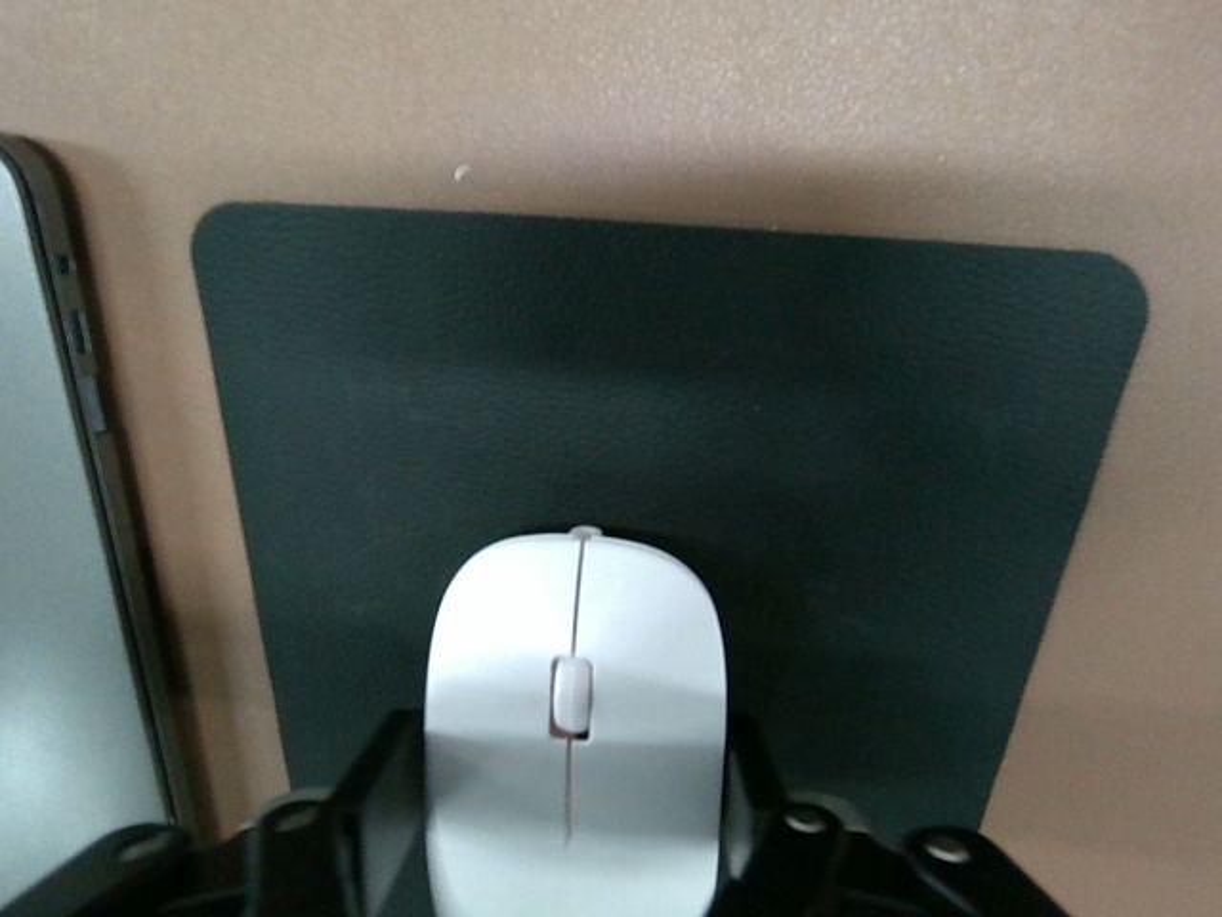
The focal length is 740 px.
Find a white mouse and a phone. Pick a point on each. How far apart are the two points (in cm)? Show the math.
White mouse: at (575, 692), depth ≈ 13.5 cm
Phone: at (90, 759), depth ≈ 17.8 cm
Offset in the image plane ≈ 12.4 cm
Depth offset = 17.8 - 13.5 = 4.3 cm
Distance = sqrt(offset in the image plane^2 + depth offset^2) = sqrt(12.4^2 + 4.3^2) = 13.1 cm
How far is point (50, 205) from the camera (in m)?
0.129
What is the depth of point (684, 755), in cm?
13.6
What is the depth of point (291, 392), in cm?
14.0
